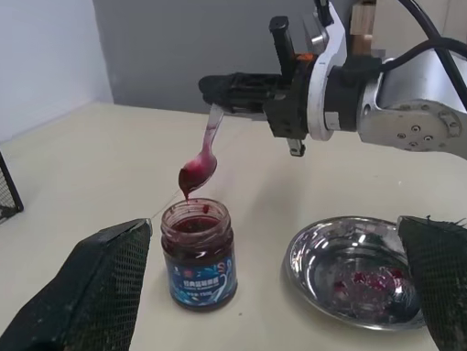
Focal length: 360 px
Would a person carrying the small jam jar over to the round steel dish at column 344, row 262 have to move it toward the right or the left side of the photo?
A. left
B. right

B. right

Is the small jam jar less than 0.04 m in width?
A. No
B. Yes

A. No

